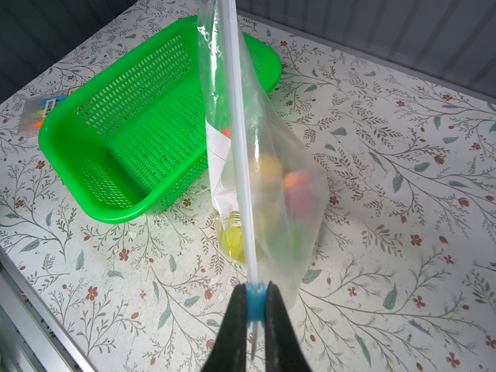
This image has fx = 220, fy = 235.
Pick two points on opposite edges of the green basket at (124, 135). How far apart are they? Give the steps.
Actual size ≈ 25.7 cm
Opposite edges: (107, 67), (189, 185)
Size in the image = √((189 − 107)² + (185 − 67)²) = 144 px
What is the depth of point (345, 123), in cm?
42.6
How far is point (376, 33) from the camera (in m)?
0.487
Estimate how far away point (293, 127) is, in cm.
43.3
